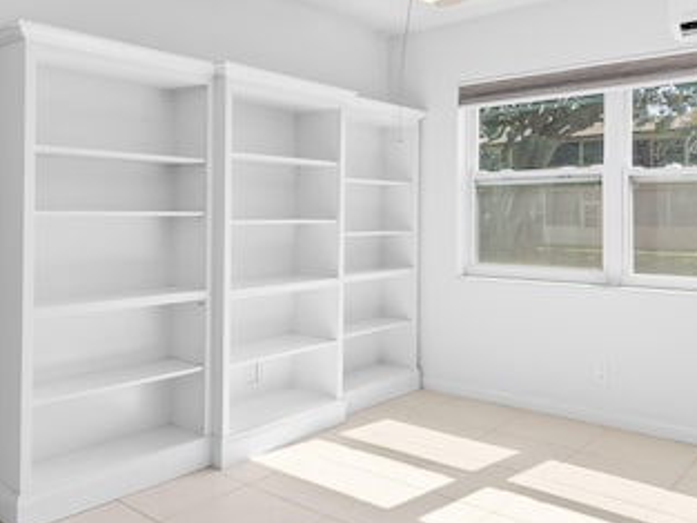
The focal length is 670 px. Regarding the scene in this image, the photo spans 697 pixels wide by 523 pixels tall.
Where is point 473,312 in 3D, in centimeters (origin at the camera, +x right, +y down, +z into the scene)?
(85, 34, 471)

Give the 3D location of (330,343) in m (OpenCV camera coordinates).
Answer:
(-0.12, 0.49, 4.19)

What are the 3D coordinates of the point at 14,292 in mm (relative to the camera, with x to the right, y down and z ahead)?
(-1375, 123, 2732)

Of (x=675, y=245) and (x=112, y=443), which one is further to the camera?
(x=675, y=245)

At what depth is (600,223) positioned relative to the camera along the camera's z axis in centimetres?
427

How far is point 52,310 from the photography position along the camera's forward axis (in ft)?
9.20

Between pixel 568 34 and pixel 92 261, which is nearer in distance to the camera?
pixel 92 261

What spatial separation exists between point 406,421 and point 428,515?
49.4 inches

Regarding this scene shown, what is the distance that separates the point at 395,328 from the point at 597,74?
7.10ft

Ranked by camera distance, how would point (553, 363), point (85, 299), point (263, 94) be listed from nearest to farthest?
point (85, 299) → point (263, 94) → point (553, 363)

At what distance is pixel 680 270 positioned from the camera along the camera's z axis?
13.2 ft

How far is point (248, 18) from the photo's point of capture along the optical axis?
3.92 m

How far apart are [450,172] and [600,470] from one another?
2.14 meters

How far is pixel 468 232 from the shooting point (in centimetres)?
484

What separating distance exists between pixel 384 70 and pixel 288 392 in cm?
247

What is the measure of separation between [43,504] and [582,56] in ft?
12.3

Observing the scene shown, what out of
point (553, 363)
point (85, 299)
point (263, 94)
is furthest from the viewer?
point (553, 363)

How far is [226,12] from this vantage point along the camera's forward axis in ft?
12.4

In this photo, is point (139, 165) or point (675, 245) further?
point (675, 245)

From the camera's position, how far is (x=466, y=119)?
477 centimetres

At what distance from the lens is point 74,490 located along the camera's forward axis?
9.54ft

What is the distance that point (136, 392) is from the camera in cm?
349

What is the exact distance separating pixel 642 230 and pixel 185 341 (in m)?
2.76
